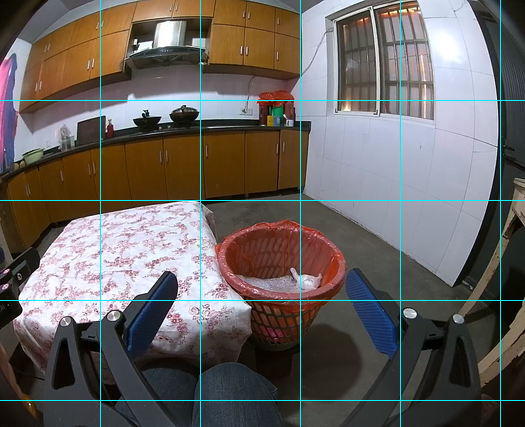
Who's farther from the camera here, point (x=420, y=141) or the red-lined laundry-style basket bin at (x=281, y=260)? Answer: I think point (x=420, y=141).
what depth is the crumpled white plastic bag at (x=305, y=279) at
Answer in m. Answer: Somewhere near 0.475 meters.
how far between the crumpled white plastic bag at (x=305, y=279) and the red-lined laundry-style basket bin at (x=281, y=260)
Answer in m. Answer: ~0.099 meters
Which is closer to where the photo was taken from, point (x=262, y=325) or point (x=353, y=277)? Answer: Point (x=353, y=277).
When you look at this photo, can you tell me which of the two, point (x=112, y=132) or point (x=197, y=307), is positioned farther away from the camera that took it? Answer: Farther: point (x=112, y=132)
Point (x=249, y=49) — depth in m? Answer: About 1.653 meters from the camera.
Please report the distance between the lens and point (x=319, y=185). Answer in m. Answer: Maybe 2.125 meters.
